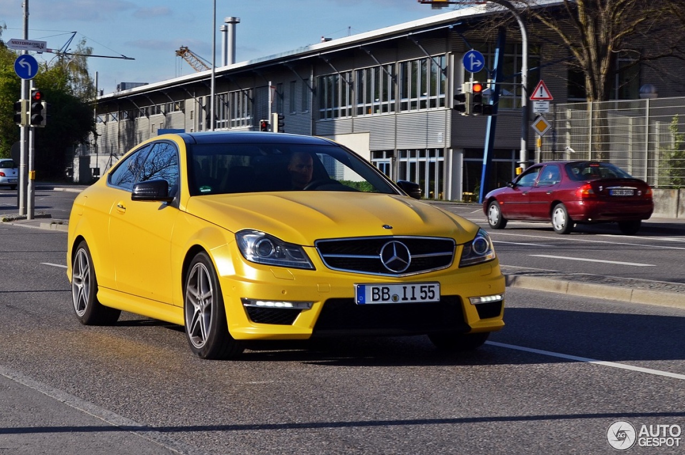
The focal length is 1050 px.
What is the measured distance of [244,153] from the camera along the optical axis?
767 centimetres

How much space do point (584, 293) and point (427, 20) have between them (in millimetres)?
35501

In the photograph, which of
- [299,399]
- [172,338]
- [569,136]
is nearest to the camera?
[299,399]

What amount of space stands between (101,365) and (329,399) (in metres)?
1.82

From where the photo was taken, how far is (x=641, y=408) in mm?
5359

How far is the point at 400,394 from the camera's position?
5723 millimetres

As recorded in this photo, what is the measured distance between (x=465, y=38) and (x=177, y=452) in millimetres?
42566

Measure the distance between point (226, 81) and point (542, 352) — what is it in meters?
63.5

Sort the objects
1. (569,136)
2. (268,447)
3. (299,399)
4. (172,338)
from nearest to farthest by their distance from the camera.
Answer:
(268,447) < (299,399) < (172,338) < (569,136)

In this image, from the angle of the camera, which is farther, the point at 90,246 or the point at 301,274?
the point at 90,246

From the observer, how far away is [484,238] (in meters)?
6.81

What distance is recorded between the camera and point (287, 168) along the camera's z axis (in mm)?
7609

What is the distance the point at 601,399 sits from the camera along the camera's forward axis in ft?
18.3

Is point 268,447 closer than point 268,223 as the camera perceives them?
Yes

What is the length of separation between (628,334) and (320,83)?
50.4 m

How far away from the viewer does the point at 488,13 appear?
1513 inches

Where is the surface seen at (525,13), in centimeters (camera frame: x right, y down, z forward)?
(633, -741, 3644)

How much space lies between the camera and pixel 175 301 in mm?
7125

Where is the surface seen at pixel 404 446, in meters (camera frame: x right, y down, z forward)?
(0.27, 0.95, 4.59)

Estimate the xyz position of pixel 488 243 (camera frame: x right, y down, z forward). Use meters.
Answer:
(0.95, 0.10, 6.84)

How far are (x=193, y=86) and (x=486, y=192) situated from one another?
33605mm

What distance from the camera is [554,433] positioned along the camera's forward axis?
481 centimetres

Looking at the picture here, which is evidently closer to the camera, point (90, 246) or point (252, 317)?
point (252, 317)
